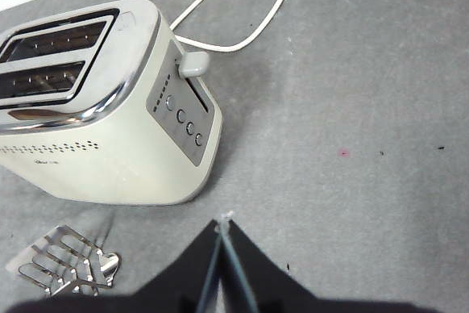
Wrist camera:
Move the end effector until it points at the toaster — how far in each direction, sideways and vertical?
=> Left by 11.1 cm; up by 0.9 cm
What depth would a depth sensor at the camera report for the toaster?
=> ~29.2 cm
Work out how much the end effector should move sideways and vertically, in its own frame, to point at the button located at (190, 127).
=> Left by 3.7 cm; down by 3.4 cm
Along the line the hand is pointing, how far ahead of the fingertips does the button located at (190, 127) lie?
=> ~25.2 cm
